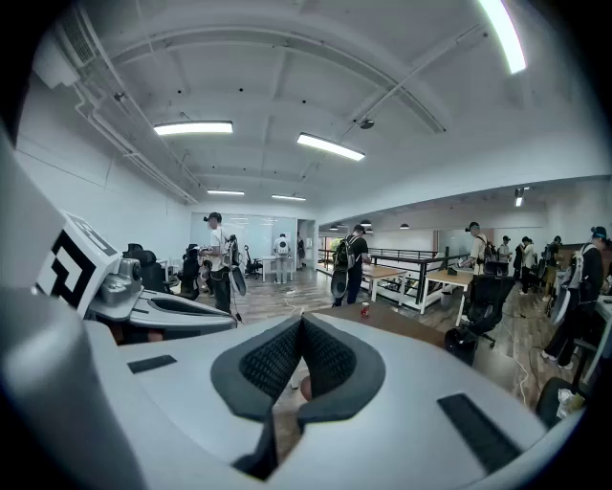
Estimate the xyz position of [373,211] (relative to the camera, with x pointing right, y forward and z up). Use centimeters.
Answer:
(180.7, 352.0, 80.9)

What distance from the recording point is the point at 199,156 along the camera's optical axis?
3.24m

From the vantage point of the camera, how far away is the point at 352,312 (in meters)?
1.01

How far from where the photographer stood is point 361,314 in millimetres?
972

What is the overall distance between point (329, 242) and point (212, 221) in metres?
4.93

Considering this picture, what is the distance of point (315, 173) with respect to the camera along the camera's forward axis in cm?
464.9

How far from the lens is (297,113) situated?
84.49 inches

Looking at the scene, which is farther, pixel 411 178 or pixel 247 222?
pixel 247 222

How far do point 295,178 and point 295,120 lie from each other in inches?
104.23

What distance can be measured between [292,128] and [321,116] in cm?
70.7

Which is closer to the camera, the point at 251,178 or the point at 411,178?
the point at 411,178

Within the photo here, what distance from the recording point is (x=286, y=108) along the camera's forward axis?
2024 mm

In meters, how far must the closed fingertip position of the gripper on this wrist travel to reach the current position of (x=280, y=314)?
2.59

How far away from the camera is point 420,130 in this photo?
1.97 m

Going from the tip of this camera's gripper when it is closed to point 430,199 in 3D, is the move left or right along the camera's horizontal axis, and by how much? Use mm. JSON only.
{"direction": "right", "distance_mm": 2325}

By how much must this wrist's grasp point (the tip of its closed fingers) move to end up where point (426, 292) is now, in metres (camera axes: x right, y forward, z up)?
(2.199, 1.966, -0.838)

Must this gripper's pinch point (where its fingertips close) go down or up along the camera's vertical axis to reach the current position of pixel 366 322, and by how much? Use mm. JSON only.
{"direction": "down", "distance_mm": 481}

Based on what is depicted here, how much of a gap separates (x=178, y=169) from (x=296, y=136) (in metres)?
3.90

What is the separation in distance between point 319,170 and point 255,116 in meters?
2.66

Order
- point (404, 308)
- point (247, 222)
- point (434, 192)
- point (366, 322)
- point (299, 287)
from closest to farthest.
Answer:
point (366, 322)
point (434, 192)
point (404, 308)
point (299, 287)
point (247, 222)

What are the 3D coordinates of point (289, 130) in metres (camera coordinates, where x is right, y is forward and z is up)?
(-0.323, 2.644, 2.419)

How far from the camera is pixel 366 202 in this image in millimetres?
3741

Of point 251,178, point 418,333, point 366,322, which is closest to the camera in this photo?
point 418,333

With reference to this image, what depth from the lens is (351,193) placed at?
14.257 feet

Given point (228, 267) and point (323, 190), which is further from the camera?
point (323, 190)

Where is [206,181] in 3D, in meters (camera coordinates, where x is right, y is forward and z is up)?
(-3.708, 4.603, 2.327)

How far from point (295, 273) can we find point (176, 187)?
4971 mm
